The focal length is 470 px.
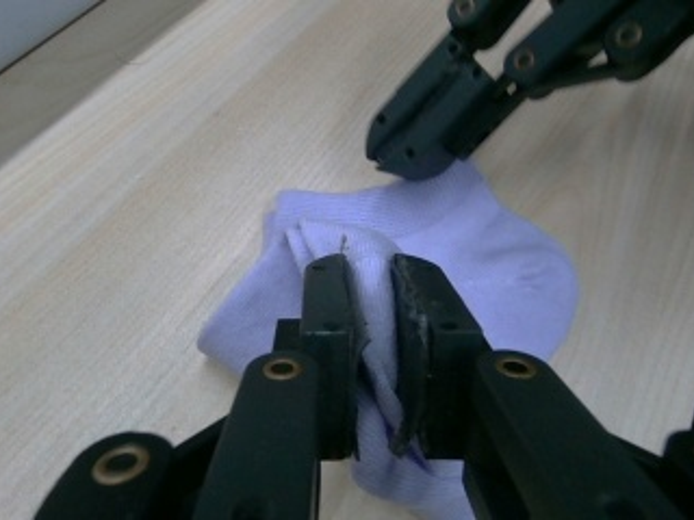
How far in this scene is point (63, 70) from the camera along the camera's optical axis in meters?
0.172

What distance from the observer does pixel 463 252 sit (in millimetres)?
147

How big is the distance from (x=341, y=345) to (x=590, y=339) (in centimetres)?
11.7

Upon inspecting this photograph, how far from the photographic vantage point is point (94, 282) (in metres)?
0.140

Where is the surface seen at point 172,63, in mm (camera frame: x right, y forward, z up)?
(-68, 181, 77)

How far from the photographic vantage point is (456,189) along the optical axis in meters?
0.161

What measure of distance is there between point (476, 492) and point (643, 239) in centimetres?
15.1

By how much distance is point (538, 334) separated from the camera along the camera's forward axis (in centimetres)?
13.7

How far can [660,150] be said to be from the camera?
0.202m

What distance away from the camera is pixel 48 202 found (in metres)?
0.149

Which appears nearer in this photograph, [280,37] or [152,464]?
[152,464]

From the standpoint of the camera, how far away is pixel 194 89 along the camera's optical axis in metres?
0.177

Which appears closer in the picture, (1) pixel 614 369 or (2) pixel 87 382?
(2) pixel 87 382

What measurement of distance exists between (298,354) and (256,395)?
11 millimetres

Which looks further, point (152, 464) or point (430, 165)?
point (430, 165)

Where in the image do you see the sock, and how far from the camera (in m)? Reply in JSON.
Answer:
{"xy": [478, 261], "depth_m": 0.144}

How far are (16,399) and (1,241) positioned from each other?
5.0 centimetres

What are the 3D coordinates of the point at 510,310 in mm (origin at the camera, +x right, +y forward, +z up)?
(47, 136, -15)
